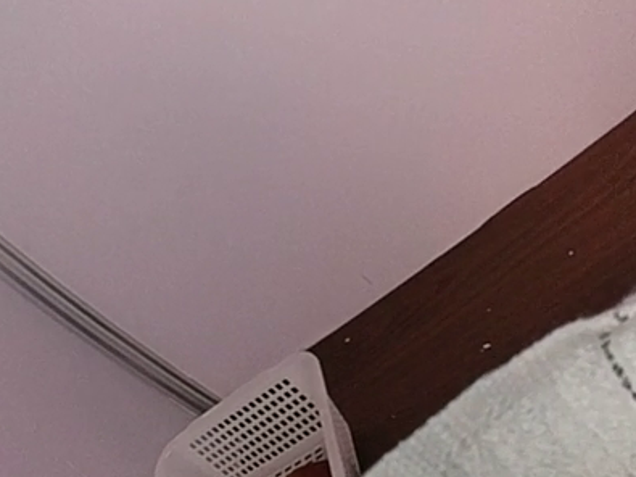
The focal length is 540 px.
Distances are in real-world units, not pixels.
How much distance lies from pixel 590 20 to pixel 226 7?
0.419m

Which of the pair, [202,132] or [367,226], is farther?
[367,226]

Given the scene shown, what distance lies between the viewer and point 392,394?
0.592m

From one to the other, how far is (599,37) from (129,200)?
60.4 centimetres

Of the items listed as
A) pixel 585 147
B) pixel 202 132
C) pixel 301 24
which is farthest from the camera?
pixel 585 147

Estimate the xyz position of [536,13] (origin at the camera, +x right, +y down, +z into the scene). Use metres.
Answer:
(0.247, -0.259, 0.549)

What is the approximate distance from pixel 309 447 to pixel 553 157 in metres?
0.474

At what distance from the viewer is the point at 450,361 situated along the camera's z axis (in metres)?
0.568

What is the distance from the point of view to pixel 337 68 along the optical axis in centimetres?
57.2

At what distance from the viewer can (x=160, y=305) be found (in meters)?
0.711

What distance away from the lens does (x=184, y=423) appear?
0.773 metres

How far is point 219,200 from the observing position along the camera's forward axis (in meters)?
0.641

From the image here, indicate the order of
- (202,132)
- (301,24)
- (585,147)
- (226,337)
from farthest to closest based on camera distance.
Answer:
(226,337) → (585,147) → (202,132) → (301,24)

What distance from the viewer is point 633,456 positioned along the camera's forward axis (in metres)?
0.075

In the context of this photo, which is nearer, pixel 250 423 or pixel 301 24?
pixel 301 24

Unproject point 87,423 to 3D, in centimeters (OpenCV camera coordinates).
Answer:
(-29.5, 23.1, 62.1)

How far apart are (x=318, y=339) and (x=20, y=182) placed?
45.5cm

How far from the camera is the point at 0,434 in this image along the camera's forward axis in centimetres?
49.9

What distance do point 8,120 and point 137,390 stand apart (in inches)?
16.35

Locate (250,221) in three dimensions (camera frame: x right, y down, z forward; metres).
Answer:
(-0.082, -0.021, 0.657)

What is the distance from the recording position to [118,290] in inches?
27.25

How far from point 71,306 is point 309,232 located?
0.344 metres
